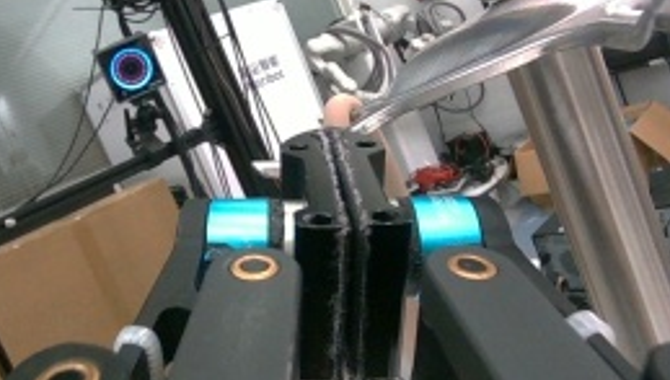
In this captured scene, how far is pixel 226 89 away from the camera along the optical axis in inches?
55.81

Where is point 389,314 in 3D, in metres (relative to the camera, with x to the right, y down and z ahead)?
(0.008, 0.019, 0.088)

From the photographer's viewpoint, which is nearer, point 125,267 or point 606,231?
point 606,231

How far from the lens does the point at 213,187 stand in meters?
1.50

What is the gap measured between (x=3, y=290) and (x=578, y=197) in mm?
1927

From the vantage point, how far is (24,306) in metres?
1.71

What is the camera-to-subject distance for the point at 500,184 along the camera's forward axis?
2.96m

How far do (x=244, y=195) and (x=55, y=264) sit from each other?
77.6 centimetres

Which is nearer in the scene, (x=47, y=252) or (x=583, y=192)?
(x=583, y=192)

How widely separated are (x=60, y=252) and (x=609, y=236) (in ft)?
6.37

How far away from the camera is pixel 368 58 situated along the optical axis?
9.564 feet

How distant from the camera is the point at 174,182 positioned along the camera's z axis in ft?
7.32

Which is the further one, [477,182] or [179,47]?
[477,182]

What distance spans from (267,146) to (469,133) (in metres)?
2.07

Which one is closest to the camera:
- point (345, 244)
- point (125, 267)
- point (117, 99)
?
point (345, 244)

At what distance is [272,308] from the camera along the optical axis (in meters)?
0.06

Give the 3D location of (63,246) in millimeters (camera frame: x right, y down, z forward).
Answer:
(-911, 193, 1805)

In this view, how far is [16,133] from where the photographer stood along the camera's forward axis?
2391mm

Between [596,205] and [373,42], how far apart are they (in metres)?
2.86

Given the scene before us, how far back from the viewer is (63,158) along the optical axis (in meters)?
2.51

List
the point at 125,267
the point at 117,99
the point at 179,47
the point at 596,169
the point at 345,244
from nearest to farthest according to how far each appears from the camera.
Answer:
the point at 345,244 < the point at 596,169 < the point at 117,99 < the point at 179,47 < the point at 125,267

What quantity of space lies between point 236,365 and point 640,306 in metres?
0.11

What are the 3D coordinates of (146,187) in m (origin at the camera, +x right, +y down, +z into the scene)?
(-0.707, -0.009, 2.039)
